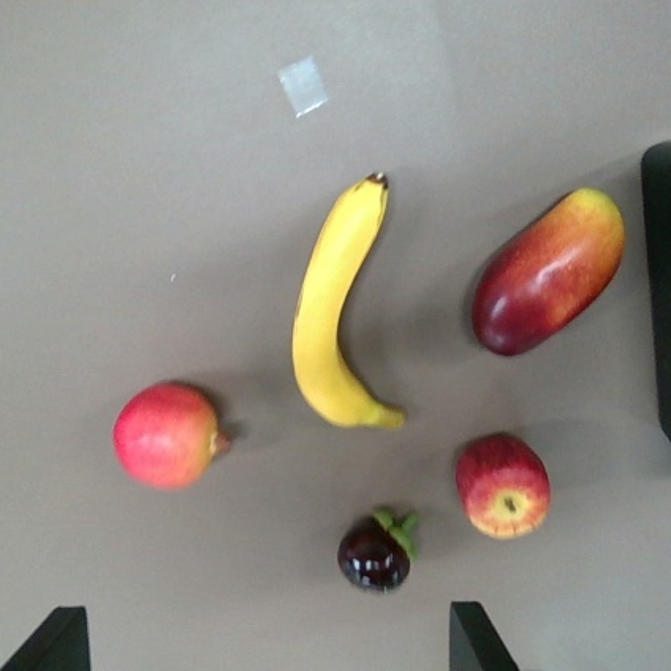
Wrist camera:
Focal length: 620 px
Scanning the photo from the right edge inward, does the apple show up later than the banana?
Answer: no
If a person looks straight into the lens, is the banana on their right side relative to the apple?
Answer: yes
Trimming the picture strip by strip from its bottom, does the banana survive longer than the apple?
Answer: yes
